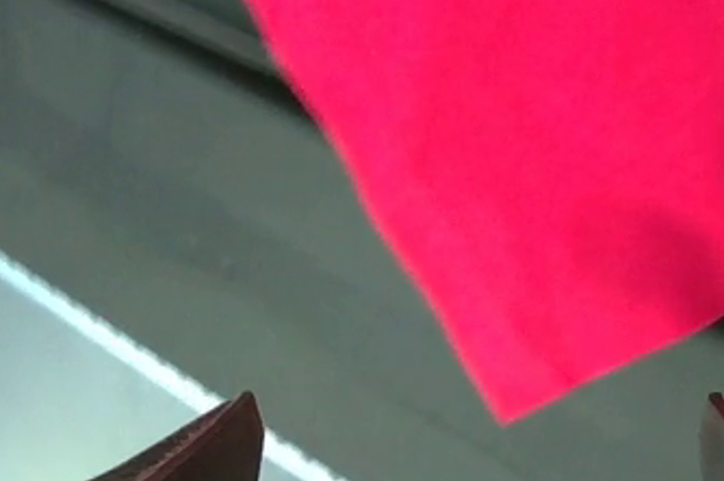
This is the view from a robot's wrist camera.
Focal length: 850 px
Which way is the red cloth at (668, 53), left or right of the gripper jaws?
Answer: right
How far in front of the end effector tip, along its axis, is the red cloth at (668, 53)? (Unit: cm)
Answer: 4.6 centimetres
